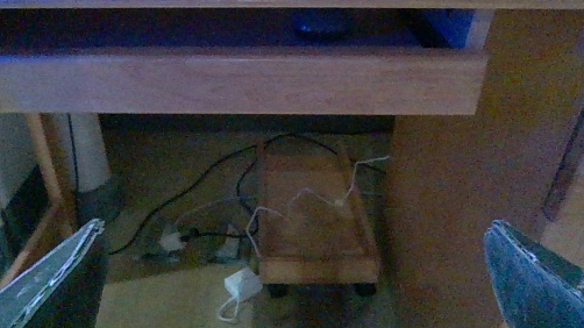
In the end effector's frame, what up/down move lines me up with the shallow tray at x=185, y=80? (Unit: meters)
down by 0.069 m
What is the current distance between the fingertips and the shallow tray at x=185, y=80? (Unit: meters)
about 0.260 m
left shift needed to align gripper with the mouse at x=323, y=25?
no
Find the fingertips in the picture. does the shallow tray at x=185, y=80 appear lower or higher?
higher
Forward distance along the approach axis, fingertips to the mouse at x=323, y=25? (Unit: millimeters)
about 269 mm
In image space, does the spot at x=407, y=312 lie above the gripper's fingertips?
no
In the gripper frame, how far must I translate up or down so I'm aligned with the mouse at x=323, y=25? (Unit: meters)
down by 0.034 m
